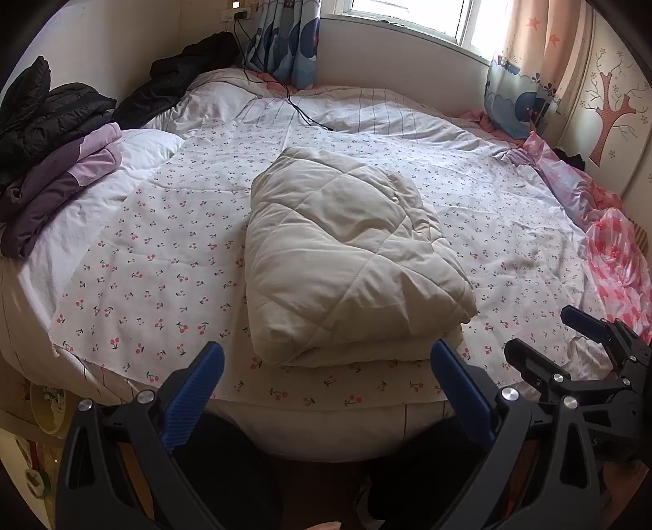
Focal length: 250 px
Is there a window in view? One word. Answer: Yes
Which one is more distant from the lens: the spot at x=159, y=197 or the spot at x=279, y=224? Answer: spot at x=159, y=197
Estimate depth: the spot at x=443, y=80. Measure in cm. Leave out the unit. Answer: 86.5
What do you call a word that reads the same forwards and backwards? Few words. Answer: A palindrome
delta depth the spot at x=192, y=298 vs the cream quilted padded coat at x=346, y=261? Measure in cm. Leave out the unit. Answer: 8.5
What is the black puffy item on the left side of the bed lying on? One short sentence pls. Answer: It is lying on top of folded purple fabric.
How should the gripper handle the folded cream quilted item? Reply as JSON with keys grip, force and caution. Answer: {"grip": "pinch a thick folded edge", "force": "gentle", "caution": "lift slowly so it doesn't unfold"}
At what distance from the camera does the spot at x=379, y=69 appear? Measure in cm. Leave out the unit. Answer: 85.1
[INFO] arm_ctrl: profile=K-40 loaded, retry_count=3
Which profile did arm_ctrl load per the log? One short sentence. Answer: The arm_ctrl log shows profile K-40 was loaded.
